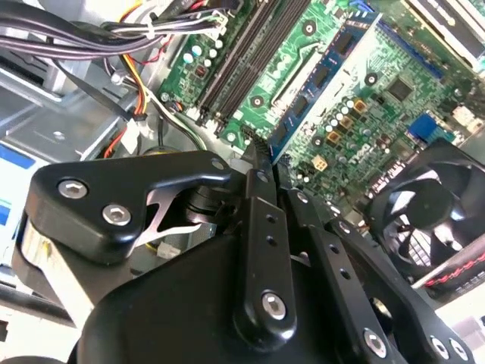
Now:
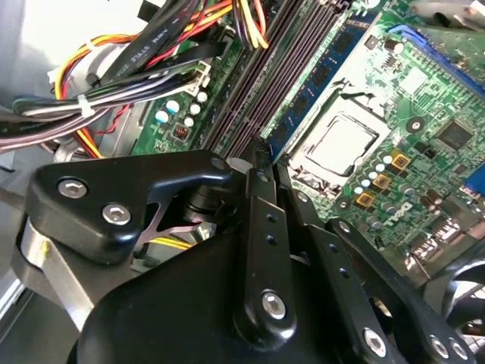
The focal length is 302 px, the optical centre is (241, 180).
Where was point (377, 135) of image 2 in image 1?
[342, 84]
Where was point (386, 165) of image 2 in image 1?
[349, 109]
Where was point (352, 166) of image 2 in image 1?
[324, 108]
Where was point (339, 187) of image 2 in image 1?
[314, 126]
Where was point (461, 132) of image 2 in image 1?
[404, 87]
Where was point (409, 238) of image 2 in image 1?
[368, 175]
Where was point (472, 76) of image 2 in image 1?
[406, 40]
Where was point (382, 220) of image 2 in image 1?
[347, 158]
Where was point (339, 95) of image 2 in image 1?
[316, 51]
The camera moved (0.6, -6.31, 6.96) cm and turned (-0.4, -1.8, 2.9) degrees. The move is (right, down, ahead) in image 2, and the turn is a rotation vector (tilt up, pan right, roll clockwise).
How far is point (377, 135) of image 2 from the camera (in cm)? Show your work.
Match in image 1: (342, 84)
Lens distortion: small
With the camera's turn undone = (342, 84) rotated by (0.4, 1.8, -2.9) degrees = (348, 75)
Disparity in y = 75 - 135 = -60 px
Pixels from centre = 75 - 180 = -105 px
Depth = (focal length * move down - pixels from centre * move ahead) / disparity = (302 * (-6.31) - (-105) * 6.96) / (-60) = (-1905.62 - (-730.8)) / (-60) = -1174.82 / (-60) = 19.6 cm
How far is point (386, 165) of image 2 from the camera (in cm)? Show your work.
Match in image 1: (349, 109)
Lens distortion: small
With the camera's turn undone = (349, 109) rotated by (0.4, 1.8, -2.9) degrees = (356, 100)
Disparity in y = 100 - 165 = -65 px
Pixels from centre = 100 - 180 = -80 px
Depth = (focal length * move down - pixels from centre * move ahead) / disparity = (302 * (-6.31) - (-80) * 6.96) / (-65) = (-1905.62 - (-556.8)) / (-65) = -1348.82 / (-65) = 20.8 cm
